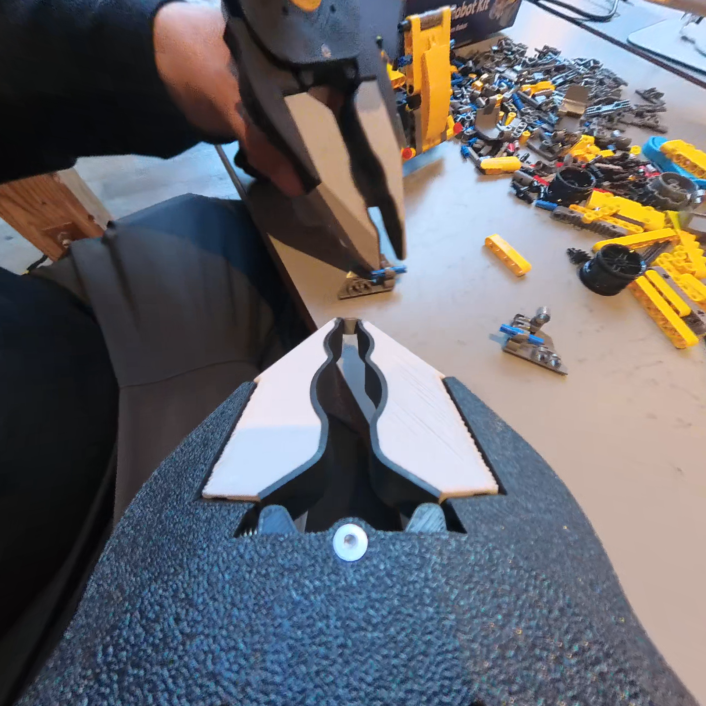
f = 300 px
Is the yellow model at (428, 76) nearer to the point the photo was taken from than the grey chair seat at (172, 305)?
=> yep
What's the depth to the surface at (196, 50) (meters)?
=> Roughly 0.172 m from the viewpoint.
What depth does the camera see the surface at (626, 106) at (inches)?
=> Somewhere near 12.1 in.
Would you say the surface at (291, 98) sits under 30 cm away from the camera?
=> yep
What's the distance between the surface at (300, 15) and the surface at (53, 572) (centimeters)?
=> Estimated: 32.8 cm.
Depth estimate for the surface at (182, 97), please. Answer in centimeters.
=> I'd estimate 19.1 cm.
